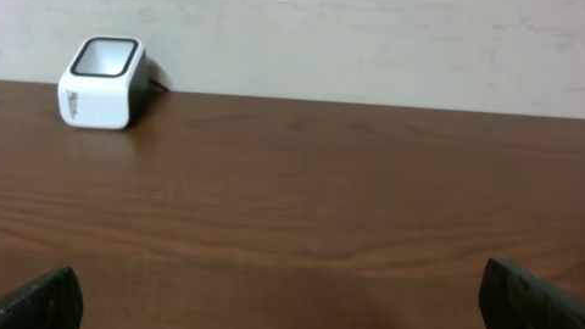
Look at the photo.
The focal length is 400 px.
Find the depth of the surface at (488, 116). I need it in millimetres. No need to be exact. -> 621 mm
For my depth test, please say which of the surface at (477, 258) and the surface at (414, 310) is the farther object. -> the surface at (477, 258)
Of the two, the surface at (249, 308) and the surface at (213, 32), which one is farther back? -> the surface at (213, 32)
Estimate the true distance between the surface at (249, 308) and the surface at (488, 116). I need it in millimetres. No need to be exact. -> 502 mm
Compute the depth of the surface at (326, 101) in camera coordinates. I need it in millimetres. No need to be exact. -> 629 mm
